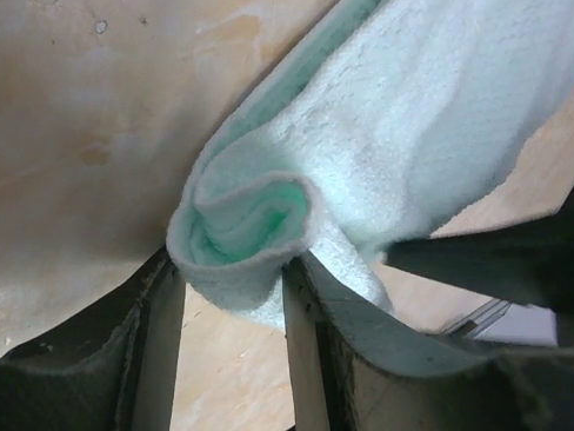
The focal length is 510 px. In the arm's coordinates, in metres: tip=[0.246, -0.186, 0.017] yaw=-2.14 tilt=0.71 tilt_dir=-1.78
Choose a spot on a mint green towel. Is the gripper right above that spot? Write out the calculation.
Mint green towel: pixel (429, 104)
Spot straight below the gripper: (230, 252)
Error right in the picture ≈ 0.082 m
Error up in the picture ≈ 0.024 m
Picture right, in the arm's axes = (cos(yaw), sin(yaw)) = (cos(-2.14), sin(-2.14)) = (-0.539, -0.842)
Picture up, in the arm's axes = (-sin(yaw), cos(yaw)) = (0.842, -0.539)
Move = error right · picture right + error up · picture up = 0.082 · (-0.539, -0.842) + 0.024 · (0.842, -0.539) = (-0.024, -0.082) m
Target = tip + move = (0.246, -0.186) + (-0.024, -0.082) = (0.222, -0.268) m
Length of the move = √((-0.024)² + (-0.082)²) = 0.085 m
Lined up (within 0.02 m)? 0.085 ≥ 0.02, so no
